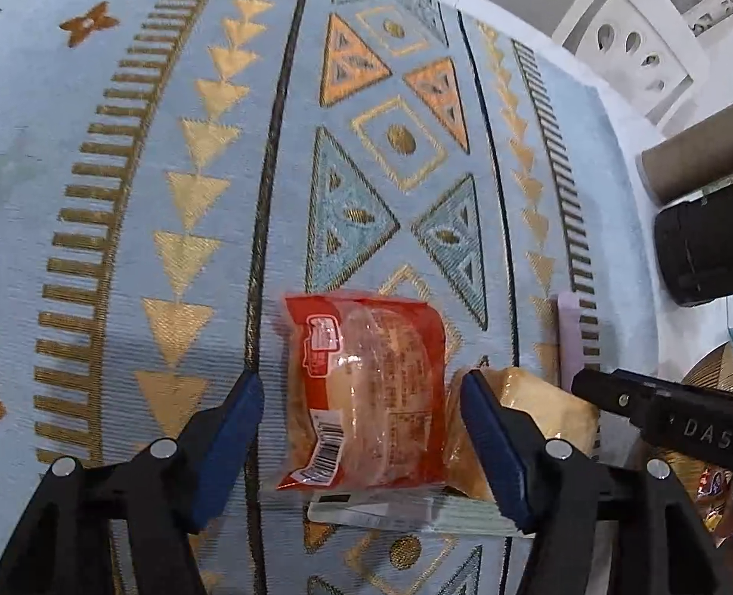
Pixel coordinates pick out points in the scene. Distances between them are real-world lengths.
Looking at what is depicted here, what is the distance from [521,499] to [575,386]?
0.128m

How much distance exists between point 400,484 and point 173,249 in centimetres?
11.9

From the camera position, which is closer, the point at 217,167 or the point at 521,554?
the point at 217,167

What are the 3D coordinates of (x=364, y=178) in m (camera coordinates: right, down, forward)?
(-0.001, -0.055, 0.164)

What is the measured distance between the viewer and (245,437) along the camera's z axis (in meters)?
0.093

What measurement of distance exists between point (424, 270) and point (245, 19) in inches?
6.82

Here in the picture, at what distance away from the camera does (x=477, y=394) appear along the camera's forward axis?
0.101m

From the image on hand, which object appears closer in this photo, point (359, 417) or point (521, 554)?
point (359, 417)

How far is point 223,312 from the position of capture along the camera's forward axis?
0.129 meters

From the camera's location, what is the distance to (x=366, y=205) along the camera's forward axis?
16.1cm

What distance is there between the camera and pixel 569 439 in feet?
0.453

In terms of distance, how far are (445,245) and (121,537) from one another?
0.192 m

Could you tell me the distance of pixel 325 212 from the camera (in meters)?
0.153

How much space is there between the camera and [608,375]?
0.150 m

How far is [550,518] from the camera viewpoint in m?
0.053

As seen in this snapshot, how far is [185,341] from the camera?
121 millimetres

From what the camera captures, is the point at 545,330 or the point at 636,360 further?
the point at 636,360

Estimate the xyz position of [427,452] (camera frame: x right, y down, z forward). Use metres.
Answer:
(0.022, 0.055, 0.121)

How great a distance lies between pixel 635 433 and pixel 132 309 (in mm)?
335

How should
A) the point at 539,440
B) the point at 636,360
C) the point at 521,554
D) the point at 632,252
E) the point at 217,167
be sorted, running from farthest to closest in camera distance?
the point at 632,252 → the point at 636,360 → the point at 521,554 → the point at 217,167 → the point at 539,440

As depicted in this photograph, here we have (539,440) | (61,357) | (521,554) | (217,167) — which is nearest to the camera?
(539,440)

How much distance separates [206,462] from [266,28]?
0.681ft

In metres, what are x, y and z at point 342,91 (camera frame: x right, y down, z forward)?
(-0.012, -0.107, 0.170)
